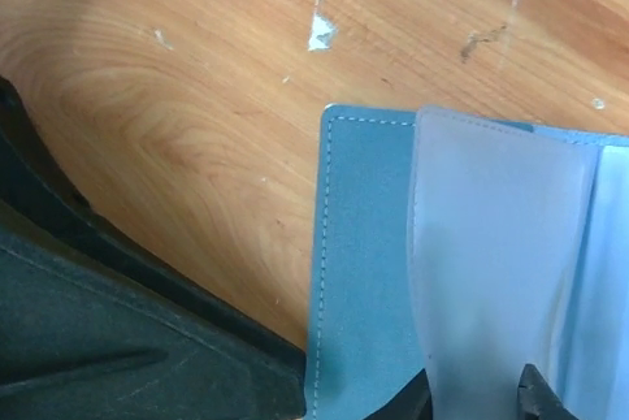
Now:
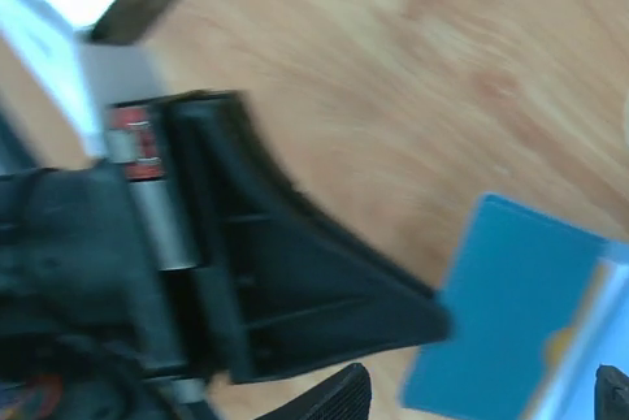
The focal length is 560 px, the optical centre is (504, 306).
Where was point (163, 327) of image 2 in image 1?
moved
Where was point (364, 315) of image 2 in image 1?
moved
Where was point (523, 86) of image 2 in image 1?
out of view
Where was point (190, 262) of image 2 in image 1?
out of view
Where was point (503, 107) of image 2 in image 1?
out of view
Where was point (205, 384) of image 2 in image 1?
moved
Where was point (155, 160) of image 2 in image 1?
out of view
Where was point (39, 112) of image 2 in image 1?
out of view
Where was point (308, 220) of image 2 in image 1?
moved
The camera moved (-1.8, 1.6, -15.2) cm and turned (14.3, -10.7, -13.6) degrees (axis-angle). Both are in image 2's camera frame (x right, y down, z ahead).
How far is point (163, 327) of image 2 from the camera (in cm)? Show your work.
Same point in image 1: it moved, so can't triangulate
Depth by eye ≈ 18.3 cm
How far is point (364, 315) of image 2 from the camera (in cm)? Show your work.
Same point in image 1: it moved, so can't triangulate
Depth by eye ≈ 22.1 cm
